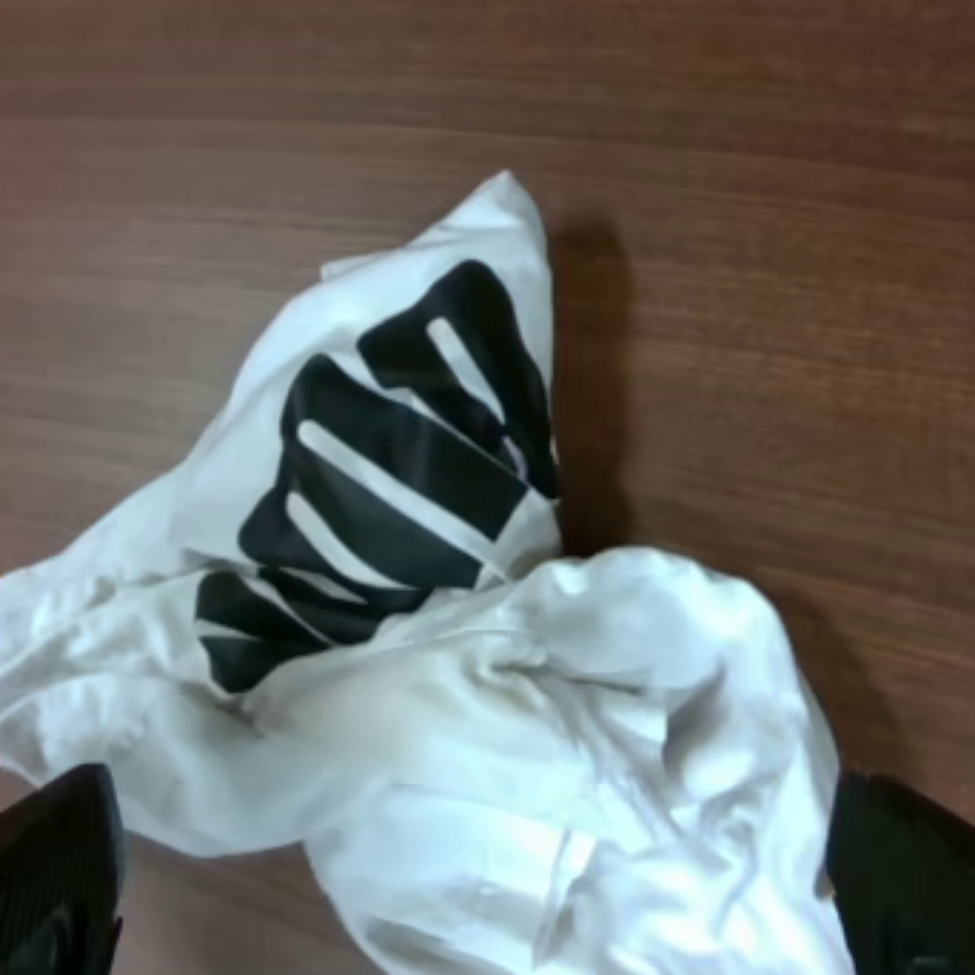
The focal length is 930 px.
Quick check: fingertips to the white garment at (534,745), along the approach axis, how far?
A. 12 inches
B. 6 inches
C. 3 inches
B
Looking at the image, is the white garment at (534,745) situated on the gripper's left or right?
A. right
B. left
A
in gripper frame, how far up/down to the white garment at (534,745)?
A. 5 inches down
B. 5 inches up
A
